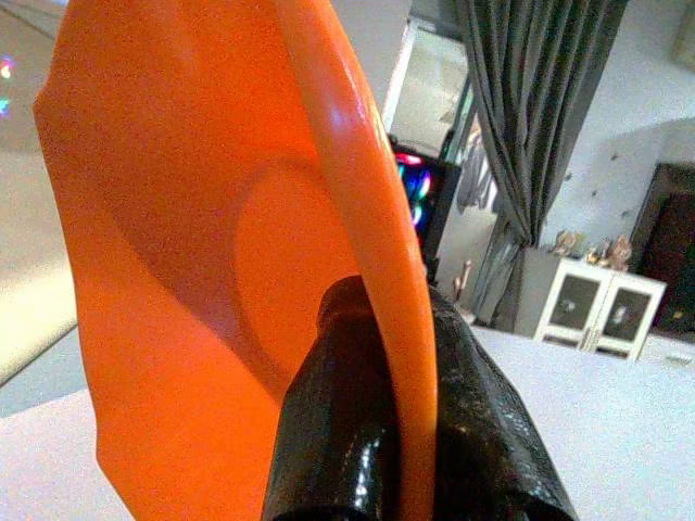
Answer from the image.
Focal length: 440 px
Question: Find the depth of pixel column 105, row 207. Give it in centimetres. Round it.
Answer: approx. 17 cm

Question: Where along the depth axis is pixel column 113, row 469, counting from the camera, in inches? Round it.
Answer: approx. 7 in

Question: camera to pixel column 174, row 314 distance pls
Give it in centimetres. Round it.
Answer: approx. 17 cm

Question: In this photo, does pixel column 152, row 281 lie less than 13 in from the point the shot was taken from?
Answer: yes

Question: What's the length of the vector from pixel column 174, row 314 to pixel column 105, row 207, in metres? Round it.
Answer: approx. 0.05 m

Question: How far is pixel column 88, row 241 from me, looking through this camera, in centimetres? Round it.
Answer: approx. 18 cm

